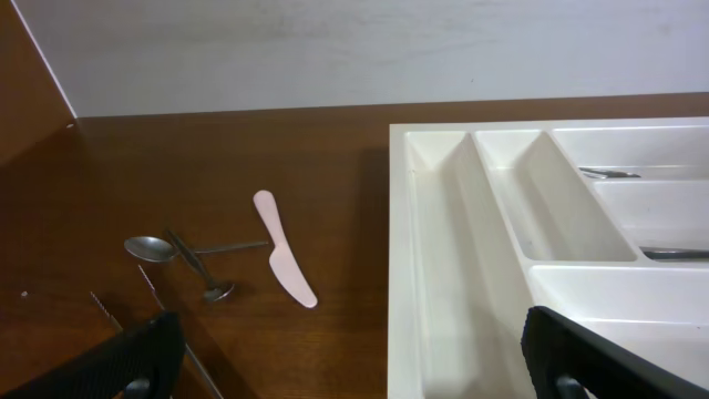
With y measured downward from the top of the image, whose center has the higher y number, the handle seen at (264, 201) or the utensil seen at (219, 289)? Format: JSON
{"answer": "the utensil"}
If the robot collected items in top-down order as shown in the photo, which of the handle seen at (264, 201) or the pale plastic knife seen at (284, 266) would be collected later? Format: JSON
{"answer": "the pale plastic knife"}
